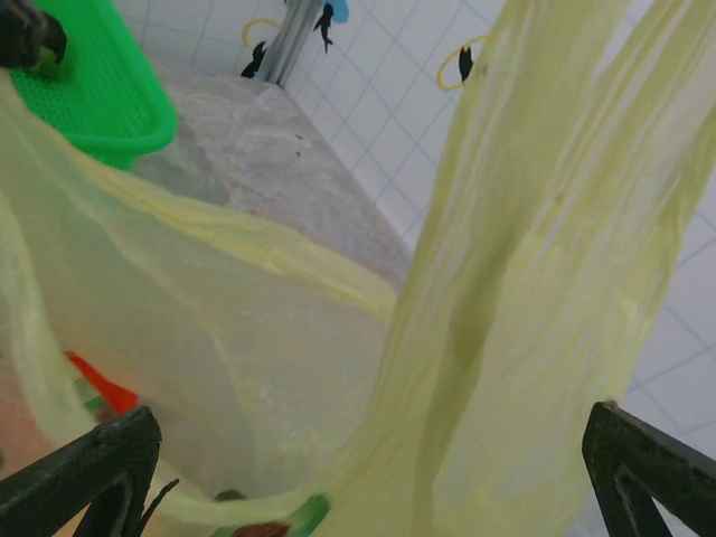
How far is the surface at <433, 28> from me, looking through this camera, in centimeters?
Looks like 61.1 centimeters.

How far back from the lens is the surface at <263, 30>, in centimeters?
About 76.7 centimeters.

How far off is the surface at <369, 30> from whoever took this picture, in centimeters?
Estimated at 68.8 centimeters.

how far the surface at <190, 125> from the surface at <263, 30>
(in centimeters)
30.6 centimeters or so.

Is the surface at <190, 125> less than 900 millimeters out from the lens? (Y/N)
Y

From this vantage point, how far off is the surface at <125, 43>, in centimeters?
Its depth is about 44.0 centimeters.

